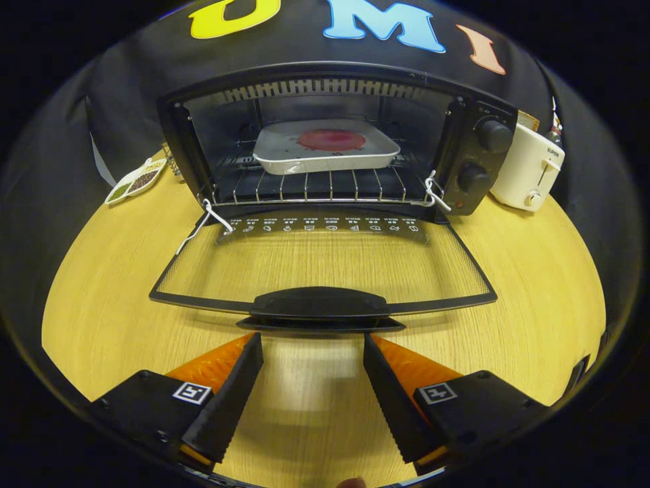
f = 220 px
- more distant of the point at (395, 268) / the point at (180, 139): The point at (395, 268).
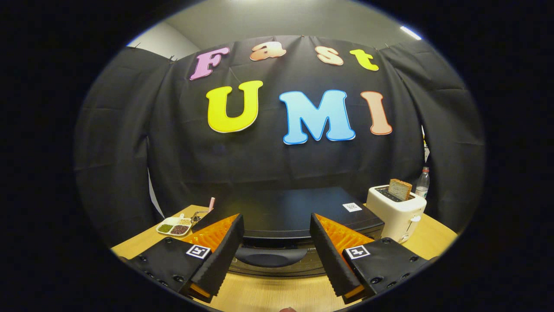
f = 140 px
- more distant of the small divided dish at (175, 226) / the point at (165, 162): The point at (165, 162).
